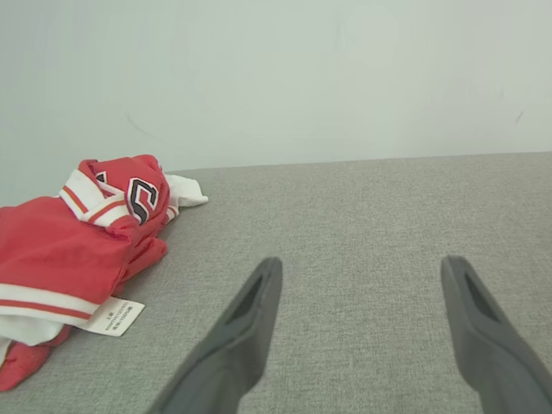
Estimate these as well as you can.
Input: Give an estimate of the distance between the grey fabric worktop at (358, 200) and the spot at (198, 322). No need to be exact. Don't use digits.
Output: Seventeen centimetres
Input: Range to the grey fabric worktop at (358, 200)? No need to be exact. Don't use digits.
Output: Thirty-five centimetres
Input: What distance separates the spot at (454, 401) from the camera? No need to be exact. Don't use digits.
Output: Seventeen centimetres
Input: how far the spot at (4, 169) from the spot at (4, 288)
No need to be exact. Don't use digits.
Output: Fifty-seven centimetres
Input: Compute the norm of the vector from the spot at (454, 401) to the spot at (495, 69). No need to be exact. Don't use digits.
Output: Fifty-two centimetres
